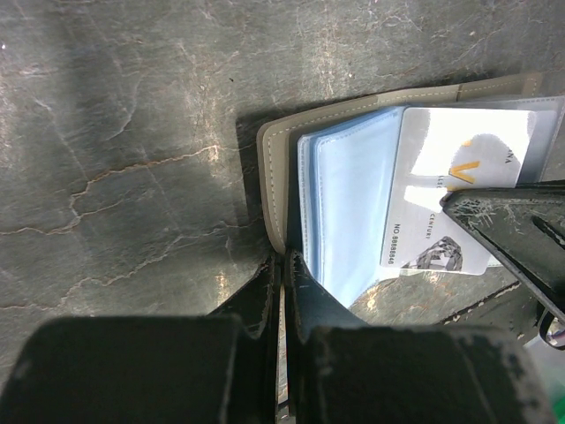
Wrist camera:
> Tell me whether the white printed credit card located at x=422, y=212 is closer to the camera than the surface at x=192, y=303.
No.
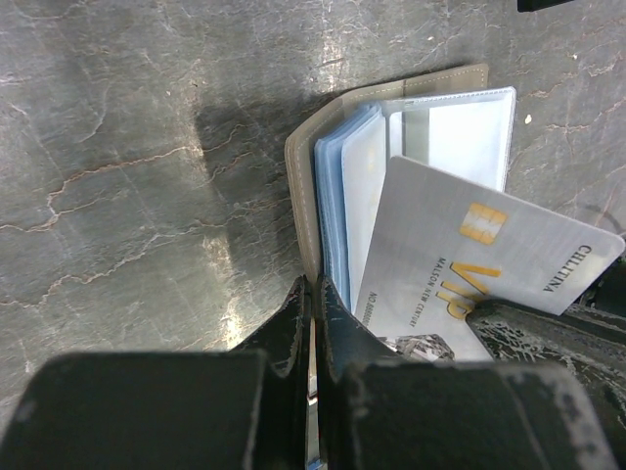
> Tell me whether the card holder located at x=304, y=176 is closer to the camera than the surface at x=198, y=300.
Yes.
